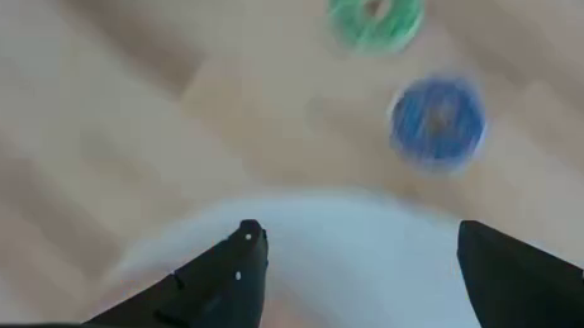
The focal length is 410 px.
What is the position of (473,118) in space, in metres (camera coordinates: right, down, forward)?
(0.088, -0.022, 0.194)

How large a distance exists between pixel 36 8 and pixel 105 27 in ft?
0.159

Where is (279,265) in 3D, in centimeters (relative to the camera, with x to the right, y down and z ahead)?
(-0.7, 5.8, 23.5)

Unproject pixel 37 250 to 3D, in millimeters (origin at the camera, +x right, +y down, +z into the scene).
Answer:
(-163, 55, 276)

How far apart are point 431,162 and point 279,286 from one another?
0.361ft

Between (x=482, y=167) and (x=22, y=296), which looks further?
(x=22, y=296)

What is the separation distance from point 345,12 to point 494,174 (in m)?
0.113

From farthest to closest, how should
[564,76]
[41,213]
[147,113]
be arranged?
[41,213]
[147,113]
[564,76]

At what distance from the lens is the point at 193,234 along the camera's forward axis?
0.808 feet

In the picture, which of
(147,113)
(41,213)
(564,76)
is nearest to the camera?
(564,76)

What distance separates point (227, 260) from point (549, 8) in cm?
20.3

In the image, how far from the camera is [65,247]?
27.0 cm

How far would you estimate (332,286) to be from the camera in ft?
0.752

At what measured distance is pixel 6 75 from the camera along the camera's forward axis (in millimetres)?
270

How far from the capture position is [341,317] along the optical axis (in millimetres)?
229

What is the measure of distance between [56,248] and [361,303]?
195 millimetres

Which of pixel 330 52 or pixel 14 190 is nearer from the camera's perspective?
pixel 330 52

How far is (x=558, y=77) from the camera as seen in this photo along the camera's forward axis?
0.641 feet

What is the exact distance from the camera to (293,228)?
232 mm

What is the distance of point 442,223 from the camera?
213 millimetres

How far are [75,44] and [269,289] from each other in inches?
7.34

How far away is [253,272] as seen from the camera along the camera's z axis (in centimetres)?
9.1
